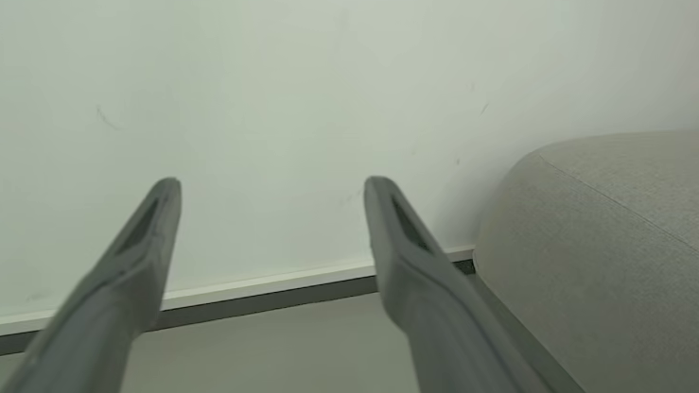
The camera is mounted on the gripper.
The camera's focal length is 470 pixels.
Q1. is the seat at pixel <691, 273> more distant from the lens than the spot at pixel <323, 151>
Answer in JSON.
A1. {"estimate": false}

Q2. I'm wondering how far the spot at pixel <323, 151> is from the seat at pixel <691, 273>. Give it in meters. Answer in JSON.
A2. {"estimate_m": 0.433}

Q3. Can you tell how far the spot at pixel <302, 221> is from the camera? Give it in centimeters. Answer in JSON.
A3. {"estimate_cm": 74.5}

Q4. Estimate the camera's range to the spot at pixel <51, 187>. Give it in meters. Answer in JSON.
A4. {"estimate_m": 0.529}

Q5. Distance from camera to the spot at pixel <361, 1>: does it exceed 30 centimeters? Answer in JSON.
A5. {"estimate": true}

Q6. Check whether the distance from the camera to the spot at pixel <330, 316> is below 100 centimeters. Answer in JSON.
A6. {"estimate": true}

